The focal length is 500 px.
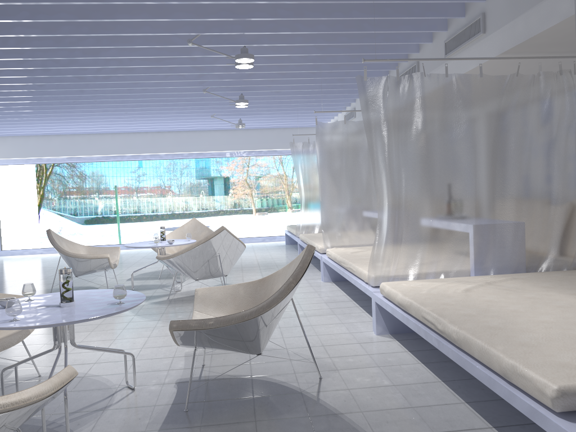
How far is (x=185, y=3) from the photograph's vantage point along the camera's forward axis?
3.94m

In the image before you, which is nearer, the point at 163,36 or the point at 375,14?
the point at 375,14

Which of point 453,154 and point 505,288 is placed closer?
point 505,288

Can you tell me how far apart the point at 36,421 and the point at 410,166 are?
278 cm

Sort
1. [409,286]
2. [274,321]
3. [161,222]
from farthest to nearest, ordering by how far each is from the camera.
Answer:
[161,222], [409,286], [274,321]

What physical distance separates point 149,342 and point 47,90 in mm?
4383

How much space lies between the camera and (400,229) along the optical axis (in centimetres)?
364

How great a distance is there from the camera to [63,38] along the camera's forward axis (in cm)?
451

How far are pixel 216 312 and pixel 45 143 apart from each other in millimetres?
8757

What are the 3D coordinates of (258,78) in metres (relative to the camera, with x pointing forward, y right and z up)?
(6.09, -0.36, 1.68)

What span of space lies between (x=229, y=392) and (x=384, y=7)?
322cm

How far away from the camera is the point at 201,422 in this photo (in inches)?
91.4

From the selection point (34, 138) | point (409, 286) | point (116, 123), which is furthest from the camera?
point (34, 138)

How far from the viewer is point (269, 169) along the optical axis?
1250 cm

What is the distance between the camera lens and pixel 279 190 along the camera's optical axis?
12553mm

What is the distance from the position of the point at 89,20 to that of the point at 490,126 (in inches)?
125

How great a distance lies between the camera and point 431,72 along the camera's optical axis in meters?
4.93

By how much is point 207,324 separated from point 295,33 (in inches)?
118

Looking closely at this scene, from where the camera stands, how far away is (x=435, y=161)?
3.63 m

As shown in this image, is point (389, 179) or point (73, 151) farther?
point (73, 151)

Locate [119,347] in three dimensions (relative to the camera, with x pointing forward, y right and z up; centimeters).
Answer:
(355, -120, -94)

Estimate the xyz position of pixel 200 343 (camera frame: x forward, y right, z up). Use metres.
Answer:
(2.45, -0.43, -0.63)

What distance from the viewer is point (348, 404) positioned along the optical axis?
2.44 meters
